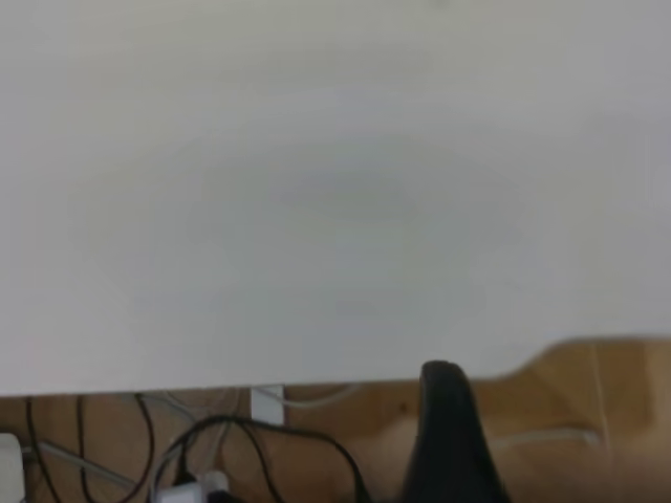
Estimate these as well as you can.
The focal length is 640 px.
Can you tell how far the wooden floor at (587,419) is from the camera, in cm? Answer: 120
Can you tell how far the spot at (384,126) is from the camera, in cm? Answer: 48
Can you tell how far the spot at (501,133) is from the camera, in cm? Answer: 48
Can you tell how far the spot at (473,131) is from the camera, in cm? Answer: 48
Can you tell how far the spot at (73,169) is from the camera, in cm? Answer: 48
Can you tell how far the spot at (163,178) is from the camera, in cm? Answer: 48
